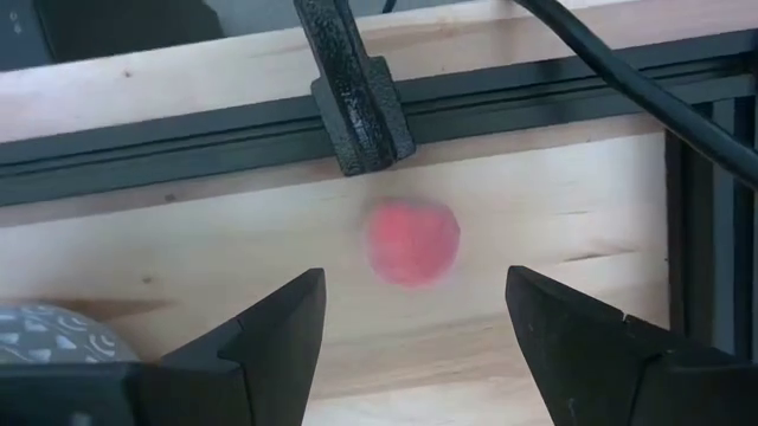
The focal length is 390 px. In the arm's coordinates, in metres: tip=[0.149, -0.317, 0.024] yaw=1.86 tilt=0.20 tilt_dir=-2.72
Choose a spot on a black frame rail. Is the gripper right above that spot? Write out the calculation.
Black frame rail: pixel (237, 141)
Spot straight below the gripper: (412, 253)
Gap right in the picture ≈ -0.056 m
Gap up in the picture ≈ 0.040 m
Picture right, in the arm's axes = (cos(yaw), sin(yaw)) = (cos(1.86), sin(1.86)) = (-0.285, 0.958)
Picture up, in the arm's axes = (-sin(yaw), cos(yaw)) = (-0.958, -0.285)
Move = gap right · picture right + gap up · picture up = -0.056 · (-0.285, 0.958) + 0.040 · (-0.958, -0.285) = (-0.022, -0.065) m
Goal = tip + move = (0.149, -0.317) + (-0.022, -0.065) = (0.127, -0.382) m
Length of the move = √((-0.022)² + (-0.065)²) = 0.069 m
Lined up (within 0.02 m)? 0.069 ≥ 0.02, so no
